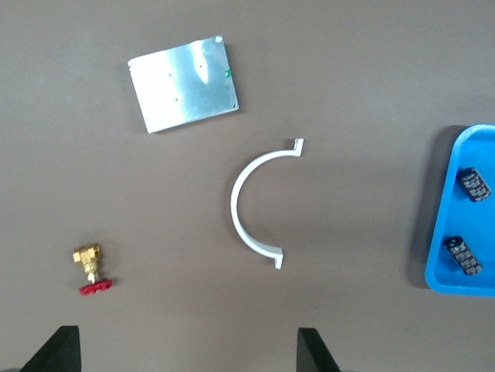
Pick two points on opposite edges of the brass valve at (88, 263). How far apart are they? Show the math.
Physical size ≈ 6.1 cm
Edges: (85, 246), (92, 283)
Size in the image = √((92 − 85)² + (283 − 246)²) = 38 px
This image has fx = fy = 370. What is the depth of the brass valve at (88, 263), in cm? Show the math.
Depth = focal length × physical size ÷ size in the image = 370 × 6.1 ÷ 38 = 59.4 cm
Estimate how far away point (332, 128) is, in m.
0.552
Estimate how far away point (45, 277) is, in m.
0.598
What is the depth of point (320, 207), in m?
0.579
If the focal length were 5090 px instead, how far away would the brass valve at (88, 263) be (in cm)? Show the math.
Depth = focal length × physical size ÷ size in the image = 5090 × 6.1 ÷ 38 = 817.1 cm
